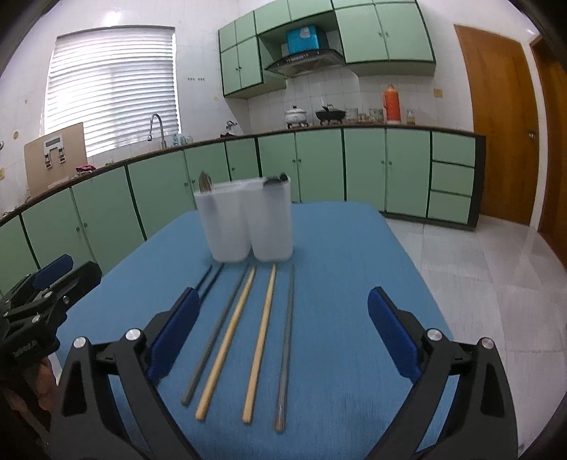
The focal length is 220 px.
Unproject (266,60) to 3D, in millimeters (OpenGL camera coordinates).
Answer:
(-196, 1866, -1820)

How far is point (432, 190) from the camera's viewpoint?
1359 mm

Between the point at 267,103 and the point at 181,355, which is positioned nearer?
the point at 181,355

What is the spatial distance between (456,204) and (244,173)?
1924 millimetres

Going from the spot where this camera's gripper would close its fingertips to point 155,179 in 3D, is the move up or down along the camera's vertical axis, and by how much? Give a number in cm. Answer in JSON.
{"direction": "up", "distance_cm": 41.0}

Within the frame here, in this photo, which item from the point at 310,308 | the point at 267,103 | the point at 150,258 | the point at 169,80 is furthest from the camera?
the point at 267,103

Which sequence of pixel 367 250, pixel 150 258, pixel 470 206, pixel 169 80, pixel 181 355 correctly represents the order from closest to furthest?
pixel 181 355
pixel 367 250
pixel 150 258
pixel 470 206
pixel 169 80

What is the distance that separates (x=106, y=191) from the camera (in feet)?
3.407

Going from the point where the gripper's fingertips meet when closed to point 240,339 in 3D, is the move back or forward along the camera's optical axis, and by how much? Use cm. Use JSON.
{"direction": "forward", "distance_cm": 7.8}

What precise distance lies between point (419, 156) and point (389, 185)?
13.80 inches

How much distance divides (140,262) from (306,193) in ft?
5.903

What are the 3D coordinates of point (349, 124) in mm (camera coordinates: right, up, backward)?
(521, 854, -1534)

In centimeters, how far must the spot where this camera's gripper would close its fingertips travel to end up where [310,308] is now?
12.8

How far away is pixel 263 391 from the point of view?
0.151 meters

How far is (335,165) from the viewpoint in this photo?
1.763 m

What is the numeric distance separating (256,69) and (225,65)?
1.725 feet

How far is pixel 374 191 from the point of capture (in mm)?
1659

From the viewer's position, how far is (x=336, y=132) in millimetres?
1629

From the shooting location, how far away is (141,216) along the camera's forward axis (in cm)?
128.8

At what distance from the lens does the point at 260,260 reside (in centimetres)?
34.9

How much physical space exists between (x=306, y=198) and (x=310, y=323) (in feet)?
6.257

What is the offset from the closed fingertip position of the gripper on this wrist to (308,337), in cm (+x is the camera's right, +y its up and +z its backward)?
(2.4, -7.2, -7.5)

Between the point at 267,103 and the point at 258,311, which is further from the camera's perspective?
the point at 267,103

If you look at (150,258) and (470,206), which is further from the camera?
(470,206)

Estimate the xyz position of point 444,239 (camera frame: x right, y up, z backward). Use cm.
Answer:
(113.9, -5.6, -124.5)

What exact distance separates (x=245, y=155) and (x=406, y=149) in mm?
1470

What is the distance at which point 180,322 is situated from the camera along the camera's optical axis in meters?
0.084
